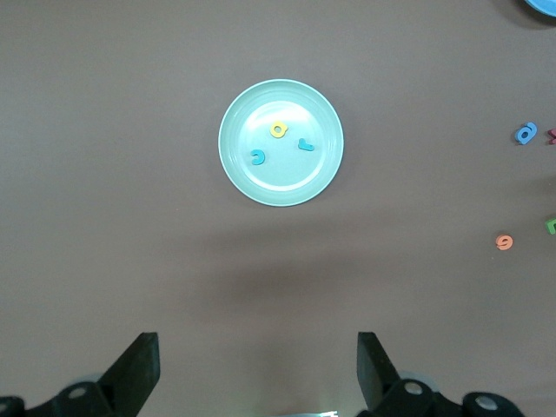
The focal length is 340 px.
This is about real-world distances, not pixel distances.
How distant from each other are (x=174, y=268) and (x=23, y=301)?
0.940ft

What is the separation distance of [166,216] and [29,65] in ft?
1.048

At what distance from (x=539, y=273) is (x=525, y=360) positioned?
17.4cm

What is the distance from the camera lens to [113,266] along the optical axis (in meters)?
0.594

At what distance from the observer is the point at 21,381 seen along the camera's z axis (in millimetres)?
637

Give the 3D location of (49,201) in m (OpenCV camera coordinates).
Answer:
(-0.397, -0.018, 0.573)

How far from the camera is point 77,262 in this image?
1.945 ft

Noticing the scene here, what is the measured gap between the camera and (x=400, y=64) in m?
0.531

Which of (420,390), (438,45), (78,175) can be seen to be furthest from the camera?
(78,175)

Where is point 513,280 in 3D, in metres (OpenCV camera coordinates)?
(0.418, 0.122, 0.598)

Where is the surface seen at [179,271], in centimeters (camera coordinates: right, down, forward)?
(-17.9, 10.5, 59.5)

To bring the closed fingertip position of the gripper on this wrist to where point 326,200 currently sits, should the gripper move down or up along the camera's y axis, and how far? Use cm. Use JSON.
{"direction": "up", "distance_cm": 8.3}

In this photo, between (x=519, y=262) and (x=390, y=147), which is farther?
(x=519, y=262)

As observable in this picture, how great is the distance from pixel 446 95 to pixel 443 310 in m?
0.376

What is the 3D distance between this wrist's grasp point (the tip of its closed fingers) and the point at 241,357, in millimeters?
511

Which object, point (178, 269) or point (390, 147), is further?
point (178, 269)

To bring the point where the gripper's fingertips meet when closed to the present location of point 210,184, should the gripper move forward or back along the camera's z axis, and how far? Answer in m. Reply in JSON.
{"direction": "forward", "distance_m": 0.403}

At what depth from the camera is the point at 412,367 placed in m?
0.630

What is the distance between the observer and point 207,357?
24.67 inches

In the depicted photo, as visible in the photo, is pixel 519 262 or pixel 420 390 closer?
pixel 420 390

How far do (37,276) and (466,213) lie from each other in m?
0.763

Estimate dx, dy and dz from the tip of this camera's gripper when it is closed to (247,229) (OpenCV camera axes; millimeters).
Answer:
(-47, -32, 417)

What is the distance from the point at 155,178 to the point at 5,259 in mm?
312

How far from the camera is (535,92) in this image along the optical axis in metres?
0.539

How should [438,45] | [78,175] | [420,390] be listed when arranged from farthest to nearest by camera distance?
[78,175] > [438,45] > [420,390]

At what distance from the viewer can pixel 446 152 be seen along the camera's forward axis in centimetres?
55.7

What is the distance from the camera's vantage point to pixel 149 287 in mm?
601
